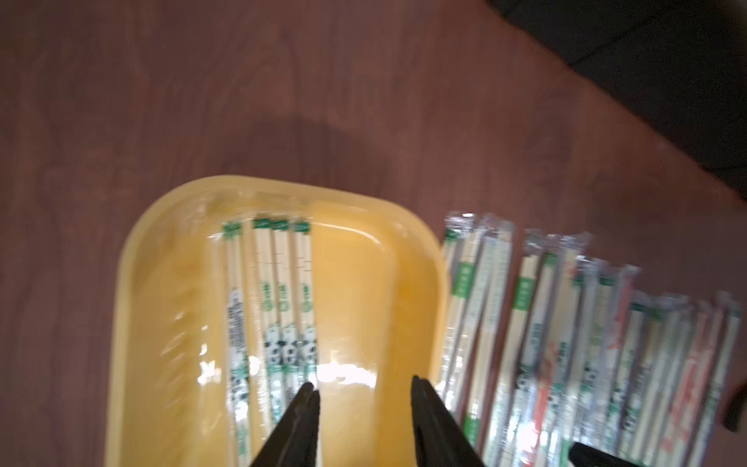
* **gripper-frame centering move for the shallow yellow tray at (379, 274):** 0.8 centimetres right; 2.8 centimetres down
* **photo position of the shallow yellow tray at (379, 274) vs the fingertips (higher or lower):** higher
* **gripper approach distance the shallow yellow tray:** 10.5 centimetres
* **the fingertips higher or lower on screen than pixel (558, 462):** higher
